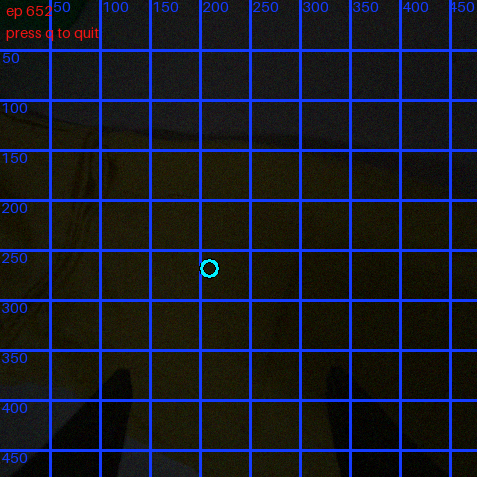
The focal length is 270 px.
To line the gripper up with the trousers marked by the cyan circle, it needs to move 1.0 centimetres to the left.
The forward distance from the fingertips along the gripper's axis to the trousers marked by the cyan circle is 9.0 centimetres.
